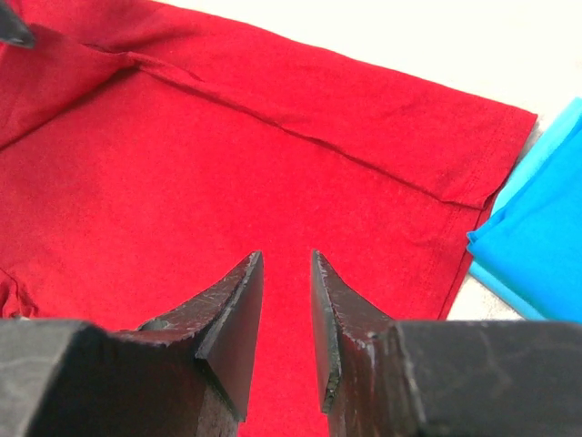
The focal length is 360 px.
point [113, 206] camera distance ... 38 cm.
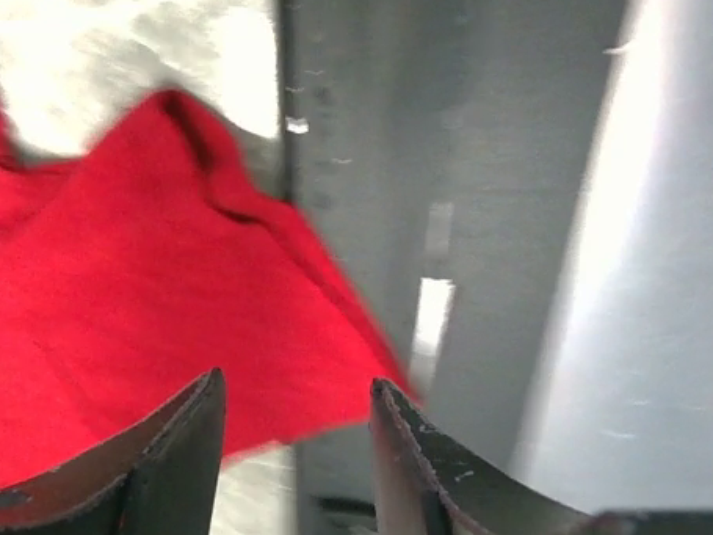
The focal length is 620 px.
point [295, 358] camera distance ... 30 cm.
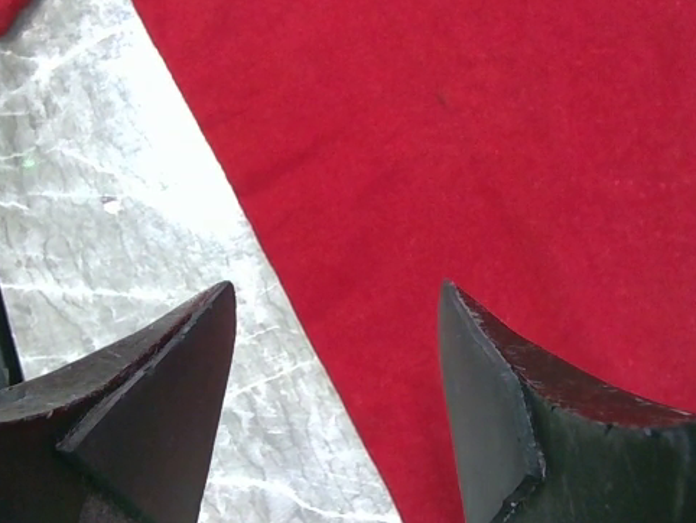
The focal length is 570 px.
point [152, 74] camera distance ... 30 cm.
